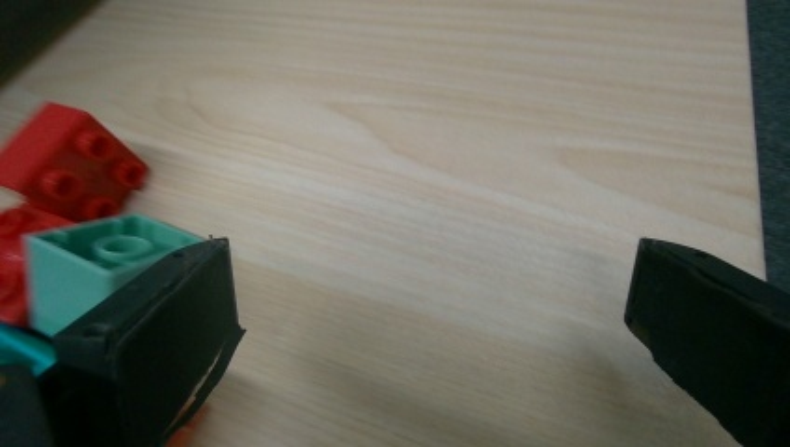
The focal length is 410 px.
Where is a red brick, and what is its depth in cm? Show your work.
Position in the image: (75, 168)
Edge pixels: (36, 207), (106, 129)
Span in the image = √((106 - 36)² + (207 - 129)²) = 105 px
Real span ≈ 3.2 cm
Distance = focal length · real span / span in the image = 410 · 3.2 / 105 = 12.5 cm
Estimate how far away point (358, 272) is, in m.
0.125
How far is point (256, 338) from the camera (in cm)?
11.9
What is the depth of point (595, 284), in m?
0.113
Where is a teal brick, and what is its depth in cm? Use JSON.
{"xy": [103, 256], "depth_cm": 11.2}
